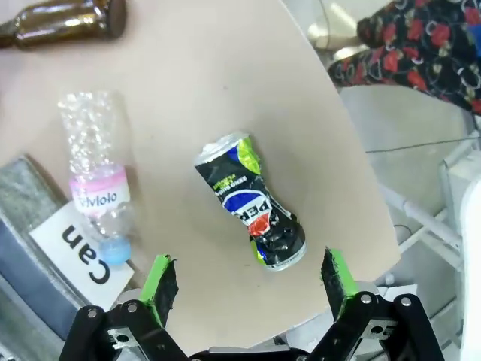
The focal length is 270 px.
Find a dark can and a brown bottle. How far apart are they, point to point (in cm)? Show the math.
Dark can: pixel (228, 163), depth ≈ 21.7 cm
Brown bottle: pixel (55, 20), depth ≈ 17.0 cm
Offset in the image plane ≈ 20.2 cm
Depth offset = 21.7 - 17.0 = 4.7 cm
Straight-line distance = √(offset in the image plane² + depth offset²) = √(20.2² + 4.7²) = 20.7 cm
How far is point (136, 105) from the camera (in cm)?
24.5
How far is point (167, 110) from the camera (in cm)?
24.9
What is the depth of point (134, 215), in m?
0.276
